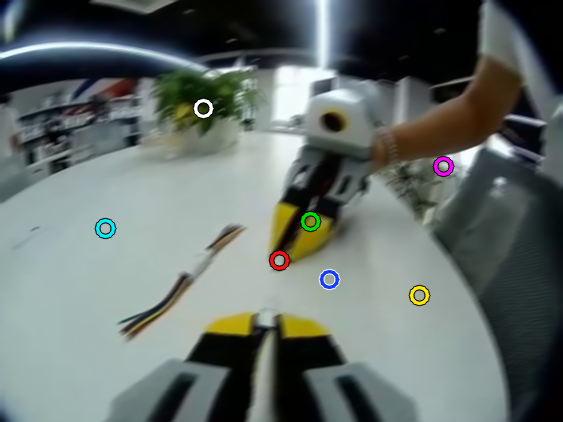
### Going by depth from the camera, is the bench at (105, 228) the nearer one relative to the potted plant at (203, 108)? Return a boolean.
True

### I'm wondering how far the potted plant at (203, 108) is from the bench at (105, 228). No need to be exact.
About 18 inches apart.

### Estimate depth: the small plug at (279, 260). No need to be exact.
I'd estimate 7 inches.

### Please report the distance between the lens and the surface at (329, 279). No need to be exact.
6 inches.

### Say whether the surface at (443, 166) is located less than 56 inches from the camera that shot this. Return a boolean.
False

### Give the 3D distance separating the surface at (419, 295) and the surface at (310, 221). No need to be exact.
It comes to 5 inches.

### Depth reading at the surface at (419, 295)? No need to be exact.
That's 6 inches.

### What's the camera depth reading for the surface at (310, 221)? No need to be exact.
Looks like 7 inches.

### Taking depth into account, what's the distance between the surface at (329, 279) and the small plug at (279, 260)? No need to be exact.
Roughly 2 inches.

